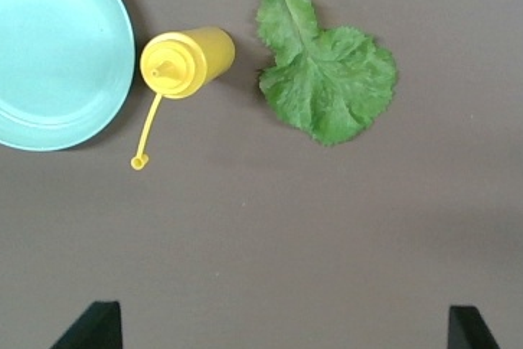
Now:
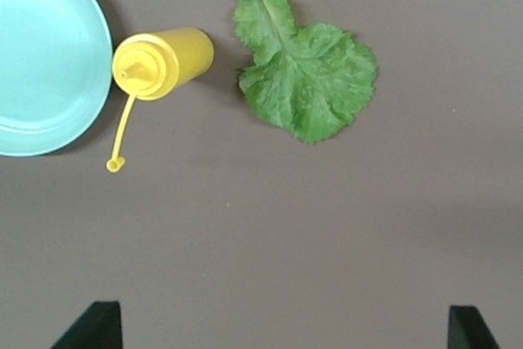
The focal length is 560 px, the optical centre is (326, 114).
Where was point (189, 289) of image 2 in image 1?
[202, 287]
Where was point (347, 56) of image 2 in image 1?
[368, 60]
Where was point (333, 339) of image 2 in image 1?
[344, 341]
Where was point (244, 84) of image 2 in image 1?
[264, 85]
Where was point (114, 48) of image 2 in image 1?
[139, 45]
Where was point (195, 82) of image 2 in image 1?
[216, 82]
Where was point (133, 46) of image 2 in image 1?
[162, 45]
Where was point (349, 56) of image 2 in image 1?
[370, 60]
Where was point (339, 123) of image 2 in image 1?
[357, 126]
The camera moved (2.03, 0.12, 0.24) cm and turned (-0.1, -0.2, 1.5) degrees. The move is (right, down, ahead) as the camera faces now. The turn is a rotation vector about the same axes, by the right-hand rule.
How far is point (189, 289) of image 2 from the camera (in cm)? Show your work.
Match in image 1: (202, 287)
Lens distortion: small
With the camera's turn undone = (202, 287) rotated by (0.1, 0.2, -1.5) degrees = (209, 289)
Shift in x = 209 − 189 = 20 px
Pixels from centre = 209 − 326 = -117 px
Depth = (focal length × move right − pixels from centre × move ahead) / shift = (560 × 2.03 − (-117) × 0.24) / 20 = (1136.8 − (-28.08)) / 20 = 1164.88 / 20 = 58.2 cm
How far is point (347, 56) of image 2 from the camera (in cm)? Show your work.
Match in image 1: (368, 60)
Lens distortion: small
With the camera's turn undone = (368, 60) rotated by (0.1, 0.2, -1.5) degrees = (369, 58)
Shift in x = 369 − 347 = 22 px
Pixels from centre = 369 − 326 = 43 px
Depth = (focal length × move right − pixels from centre × move ahead) / shift = (560 × 2.03 − 43 × 0.24) / 22 = (1136.8 − 10.32) / 22 = 1126.48 / 22 = 51.2 cm
